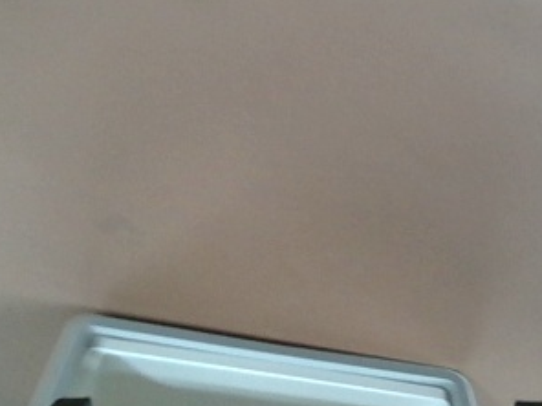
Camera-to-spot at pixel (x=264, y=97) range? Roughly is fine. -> 16 in
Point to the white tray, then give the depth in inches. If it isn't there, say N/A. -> (x=270, y=353), 20 in
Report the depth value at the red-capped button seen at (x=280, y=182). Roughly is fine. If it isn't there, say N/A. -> N/A
